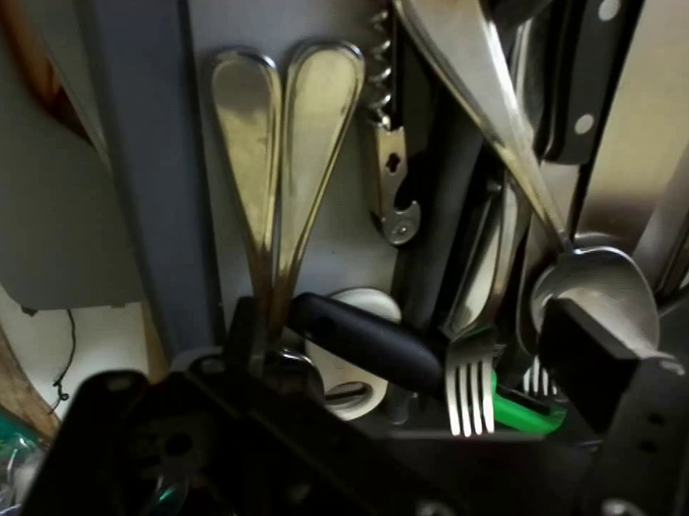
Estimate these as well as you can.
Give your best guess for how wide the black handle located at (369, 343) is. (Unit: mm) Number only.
27
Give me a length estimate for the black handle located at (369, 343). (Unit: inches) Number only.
3.1
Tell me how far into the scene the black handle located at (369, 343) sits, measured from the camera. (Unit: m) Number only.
0.234
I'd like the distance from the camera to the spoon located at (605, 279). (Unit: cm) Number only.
22.9
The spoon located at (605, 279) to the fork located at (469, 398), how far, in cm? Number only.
8.2
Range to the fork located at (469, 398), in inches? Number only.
10.0
